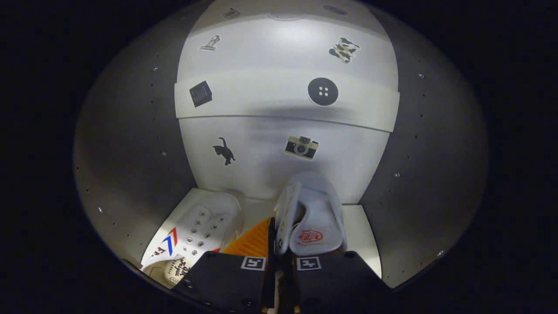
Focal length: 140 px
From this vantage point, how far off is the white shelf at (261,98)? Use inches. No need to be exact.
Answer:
It's 7 inches away.
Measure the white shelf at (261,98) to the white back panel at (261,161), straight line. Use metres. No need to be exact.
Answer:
Around 0.11 metres.
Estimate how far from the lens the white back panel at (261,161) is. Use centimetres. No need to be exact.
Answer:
Roughly 22 centimetres from the viewpoint.
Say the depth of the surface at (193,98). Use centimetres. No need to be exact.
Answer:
17 centimetres, roughly.
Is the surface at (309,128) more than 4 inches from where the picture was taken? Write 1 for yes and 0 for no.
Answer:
1
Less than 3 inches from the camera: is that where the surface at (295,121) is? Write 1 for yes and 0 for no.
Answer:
0
